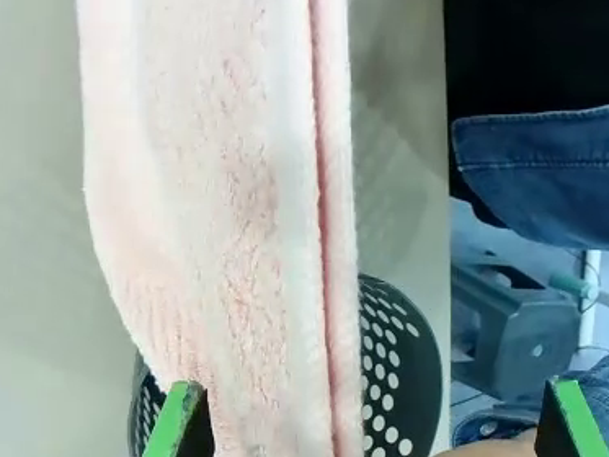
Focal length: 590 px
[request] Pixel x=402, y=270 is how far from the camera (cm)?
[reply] about 64 centimeters
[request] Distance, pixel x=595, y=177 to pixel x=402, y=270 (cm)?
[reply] about 26 centimeters
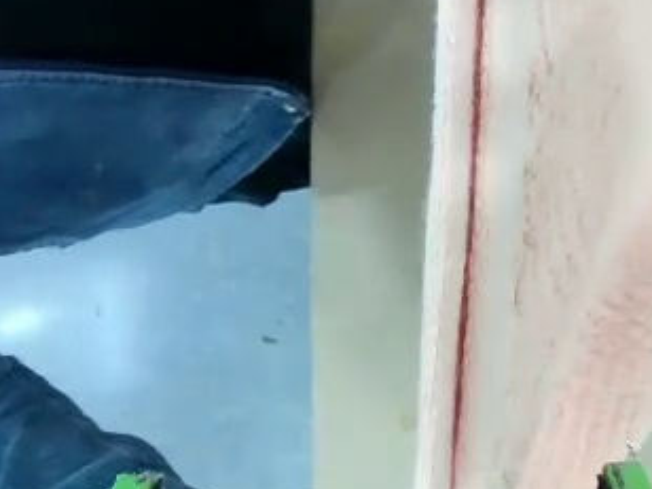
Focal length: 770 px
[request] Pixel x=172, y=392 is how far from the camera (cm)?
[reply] about 213 centimeters
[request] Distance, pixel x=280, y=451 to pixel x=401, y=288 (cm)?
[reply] about 142 centimeters
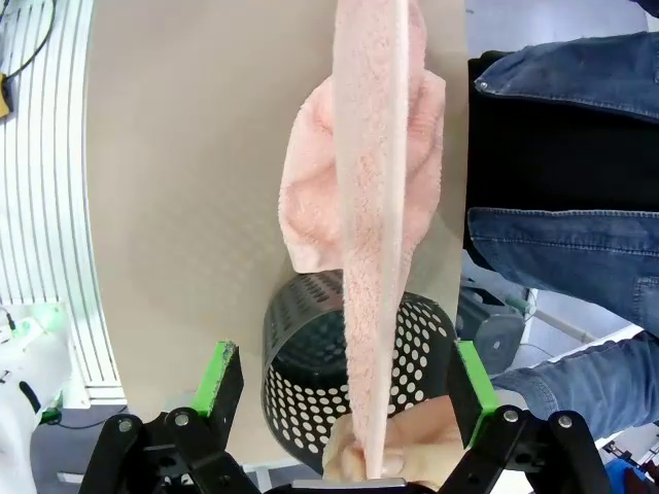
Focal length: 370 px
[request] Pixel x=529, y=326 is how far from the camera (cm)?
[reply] about 184 centimeters
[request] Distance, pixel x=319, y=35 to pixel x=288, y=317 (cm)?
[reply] about 40 centimeters
